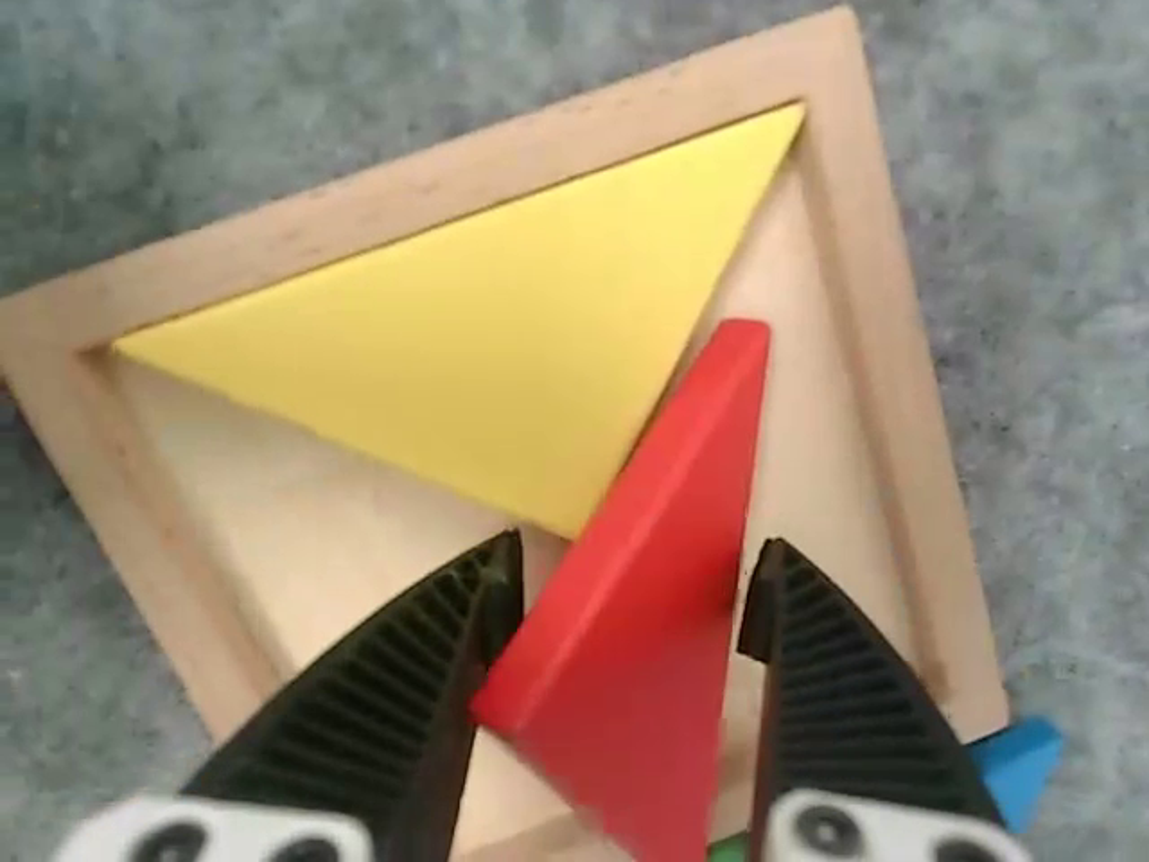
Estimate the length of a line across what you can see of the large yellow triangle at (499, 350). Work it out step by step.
Real size ≈ 4.8 cm
Opposite edges: (455, 222), (564, 535)
Apparent size = √((564 - 455)² + (535 - 222)²) = 331 px
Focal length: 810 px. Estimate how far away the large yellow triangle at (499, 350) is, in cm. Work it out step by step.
Depth = focal length × real size / apparent size = 810 × 4.8 / 331 = 11.7 cm
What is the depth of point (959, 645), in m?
0.137
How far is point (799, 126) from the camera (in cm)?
11.4
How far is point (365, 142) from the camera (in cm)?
11.5
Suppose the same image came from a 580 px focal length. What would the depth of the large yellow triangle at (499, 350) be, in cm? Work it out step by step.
Depth = focal length × real size / apparent size = 580 × 4.8 / 331 = 8.4 cm
